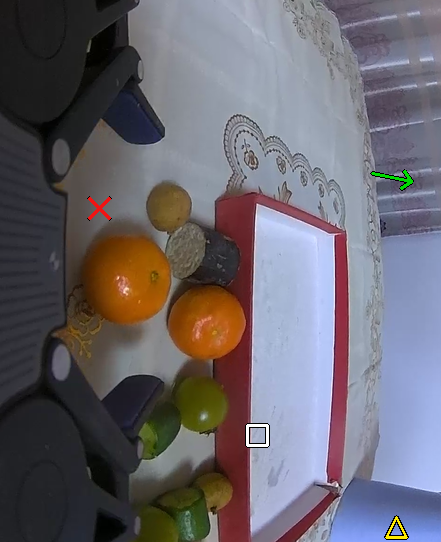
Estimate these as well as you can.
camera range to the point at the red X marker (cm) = 17
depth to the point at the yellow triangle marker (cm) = 40
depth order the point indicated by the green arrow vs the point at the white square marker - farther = point indicated by the green arrow
